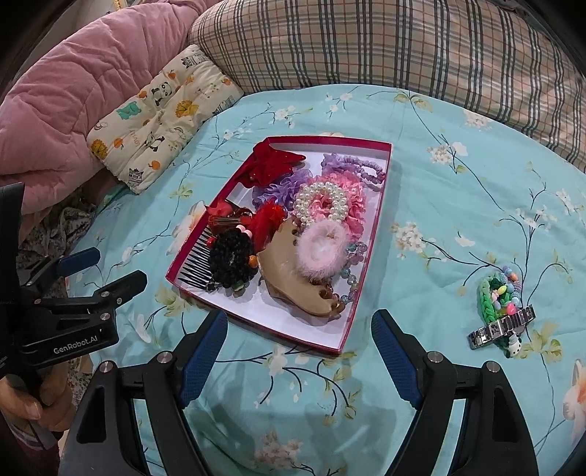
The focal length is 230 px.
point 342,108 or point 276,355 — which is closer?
point 276,355

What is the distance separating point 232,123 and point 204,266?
1.230 feet

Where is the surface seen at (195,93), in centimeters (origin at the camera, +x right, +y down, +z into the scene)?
(-28.1, -43.7, 46.9)

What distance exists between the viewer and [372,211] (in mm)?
255

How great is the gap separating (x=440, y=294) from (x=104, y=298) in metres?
0.284

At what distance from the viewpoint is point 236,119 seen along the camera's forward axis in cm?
45.5

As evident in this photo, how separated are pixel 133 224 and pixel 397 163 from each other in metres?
0.489

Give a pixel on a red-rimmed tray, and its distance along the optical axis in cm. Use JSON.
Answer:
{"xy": [370, 234], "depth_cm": 23.8}

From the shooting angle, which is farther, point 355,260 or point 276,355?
point 355,260

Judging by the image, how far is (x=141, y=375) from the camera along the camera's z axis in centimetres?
6.1

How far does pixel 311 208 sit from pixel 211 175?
0.248 metres

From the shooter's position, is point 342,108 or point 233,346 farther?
point 342,108

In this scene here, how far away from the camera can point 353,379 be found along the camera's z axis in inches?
6.37

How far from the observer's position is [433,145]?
0.286 meters

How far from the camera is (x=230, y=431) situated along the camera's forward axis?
0.148 metres

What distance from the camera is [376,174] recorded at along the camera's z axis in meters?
0.256

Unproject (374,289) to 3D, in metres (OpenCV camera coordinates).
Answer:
(0.075, 0.037, 0.207)

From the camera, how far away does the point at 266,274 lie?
0.649 feet
